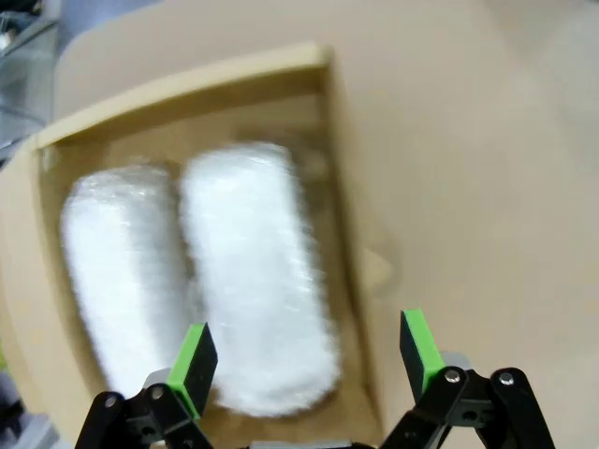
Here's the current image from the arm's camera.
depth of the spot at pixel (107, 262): 18 centimeters
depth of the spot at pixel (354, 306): 25 centimeters
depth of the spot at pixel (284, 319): 18 centimeters
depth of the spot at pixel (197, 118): 24 centimeters
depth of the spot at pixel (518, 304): 25 centimeters
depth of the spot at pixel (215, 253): 17 centimeters
